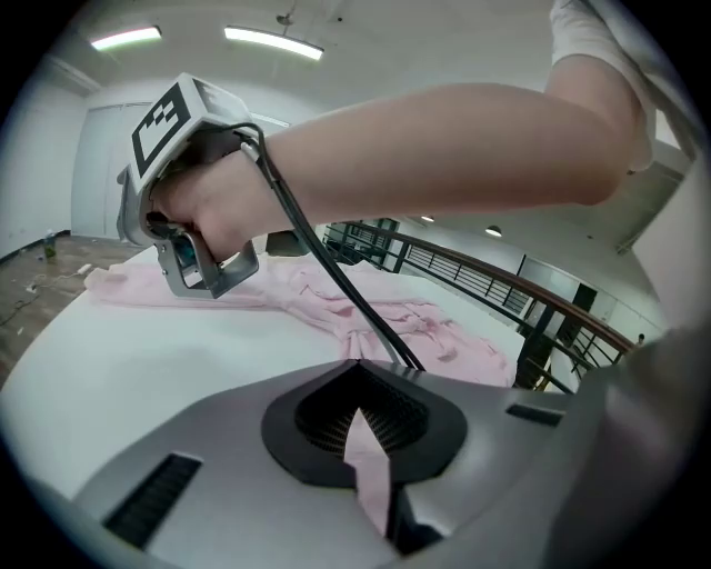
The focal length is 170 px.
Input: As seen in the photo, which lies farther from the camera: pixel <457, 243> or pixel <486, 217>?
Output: pixel <457, 243>
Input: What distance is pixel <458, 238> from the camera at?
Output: 21.2 feet
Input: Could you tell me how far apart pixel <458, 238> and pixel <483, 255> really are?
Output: 4.3 feet
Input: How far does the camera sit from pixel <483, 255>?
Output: 18.7 feet
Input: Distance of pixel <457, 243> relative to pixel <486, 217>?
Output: 5.5 feet
